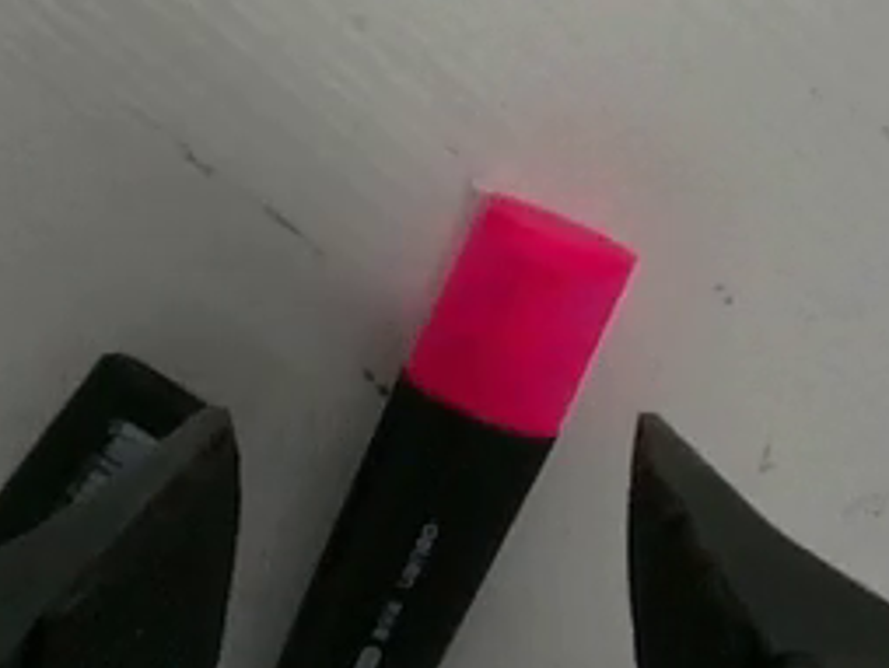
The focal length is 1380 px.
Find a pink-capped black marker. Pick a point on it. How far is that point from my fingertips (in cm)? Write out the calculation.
Where the fingertips would meet: at (429, 443), depth ≈ 14.9 cm
Pink-capped black marker: at (505, 347), depth ≈ 21.6 cm
Ahead = object depth - fingertip depth = 21.6 - 14.9 = 6.7 cm
Right of the fingertips ≈ 0.9 cm
Down from the fingertips ≈ -0.8 cm
Total distance = sqrt(ahead^2 + right^2 + down^2) = sqrt(6.7^2 + 0.9^2 + (-0.8)^2) = 6.8 cm
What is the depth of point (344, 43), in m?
0.21
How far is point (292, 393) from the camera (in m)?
0.23
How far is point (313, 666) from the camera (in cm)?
22.9
